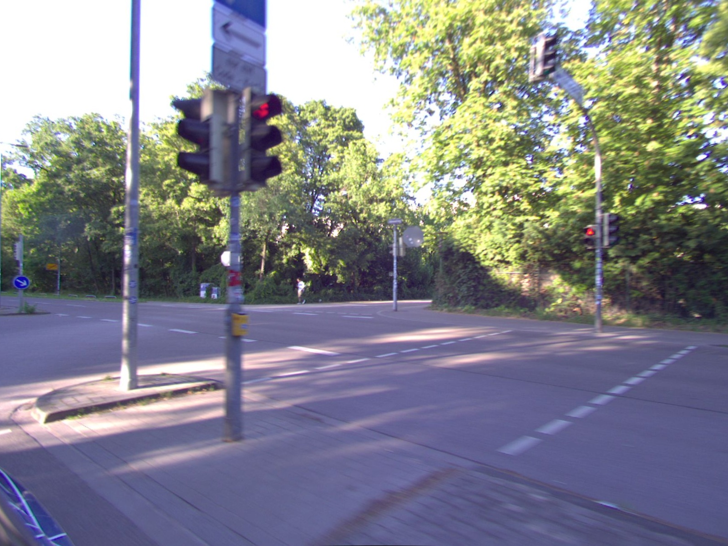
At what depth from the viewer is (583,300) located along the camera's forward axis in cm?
1564

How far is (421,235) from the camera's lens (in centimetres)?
1932

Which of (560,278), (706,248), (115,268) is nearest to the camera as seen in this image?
(706,248)

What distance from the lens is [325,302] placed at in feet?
114

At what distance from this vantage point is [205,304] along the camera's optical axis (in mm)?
31391

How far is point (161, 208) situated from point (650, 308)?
3493cm

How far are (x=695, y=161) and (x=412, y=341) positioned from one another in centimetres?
1061

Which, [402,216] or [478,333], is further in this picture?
[402,216]

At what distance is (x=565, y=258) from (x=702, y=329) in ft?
15.7

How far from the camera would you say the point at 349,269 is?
33.4 metres

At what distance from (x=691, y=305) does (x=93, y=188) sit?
42.1 m

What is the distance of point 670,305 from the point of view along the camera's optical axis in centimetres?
1390

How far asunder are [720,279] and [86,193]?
4249cm

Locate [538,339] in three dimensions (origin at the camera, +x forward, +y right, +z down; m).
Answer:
(11.25, 4.40, 1.62)

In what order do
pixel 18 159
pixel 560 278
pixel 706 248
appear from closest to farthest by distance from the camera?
pixel 706 248 → pixel 560 278 → pixel 18 159

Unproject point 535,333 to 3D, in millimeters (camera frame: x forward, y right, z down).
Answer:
(12721, 4879, 1660)

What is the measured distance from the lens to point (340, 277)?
32717mm

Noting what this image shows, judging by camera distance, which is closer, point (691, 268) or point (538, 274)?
point (691, 268)

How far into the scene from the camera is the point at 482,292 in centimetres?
1794

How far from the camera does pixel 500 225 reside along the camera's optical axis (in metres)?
16.9

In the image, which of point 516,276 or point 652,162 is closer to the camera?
point 652,162

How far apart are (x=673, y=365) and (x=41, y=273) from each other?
61.8 meters

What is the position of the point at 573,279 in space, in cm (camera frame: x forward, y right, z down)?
(1536, 720, 23)
